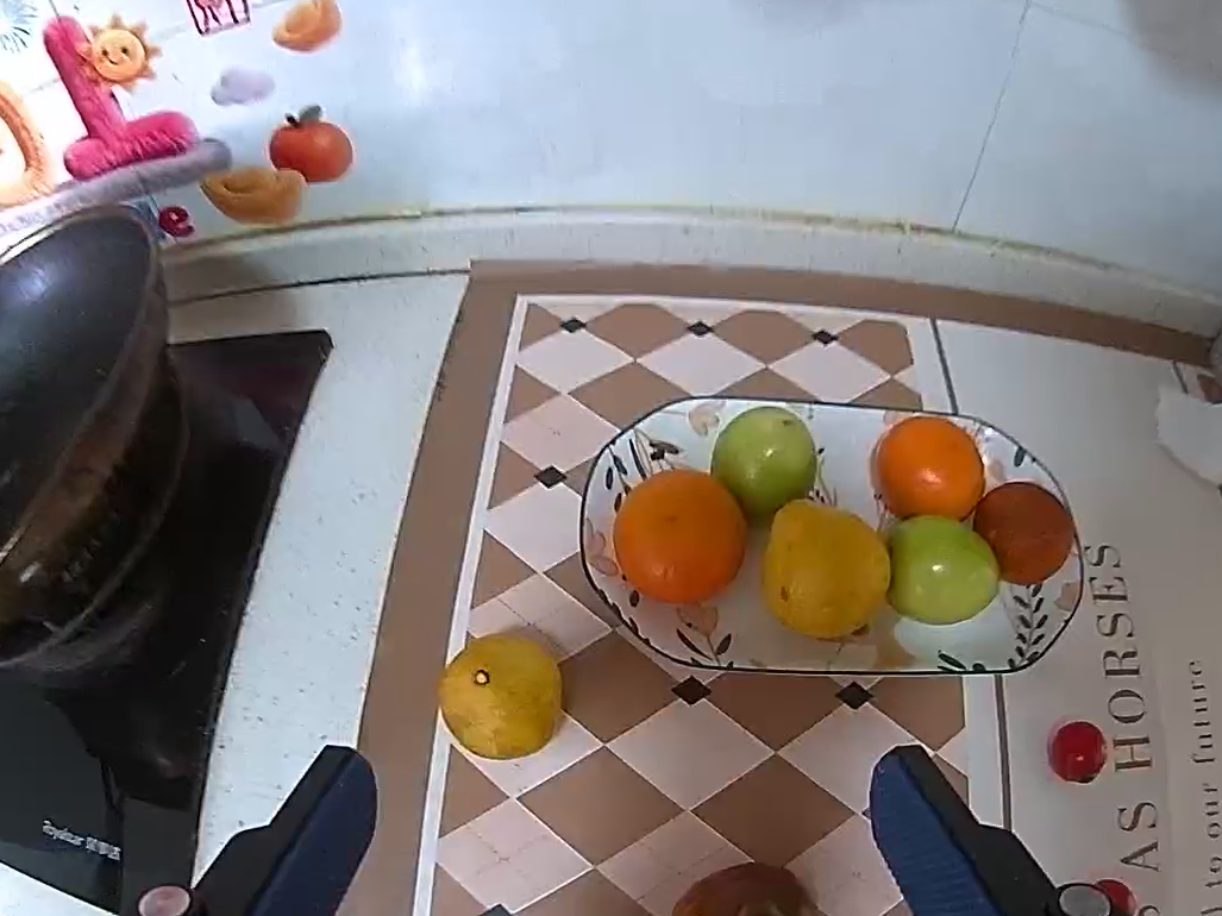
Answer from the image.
Locate the yellow lemon @ (497,697) first; is the patterned plate @ (722,633) on its left or right side in the image? Format: JSON
=> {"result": "right"}
Quick one: the yellow lemon @ (497,697) narrower than 2.5 cm? Format: JSON
=> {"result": false}
the spot where the dark stove @ (68,766) is: what camera-relative move (left/right, up/down, forward/back) gets the patterned plate @ (722,633) there? Measure in cm. Use signs: + is left and down and forward. Format: JSON
=> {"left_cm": 38.5, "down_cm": 9.0, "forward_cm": -2.2}
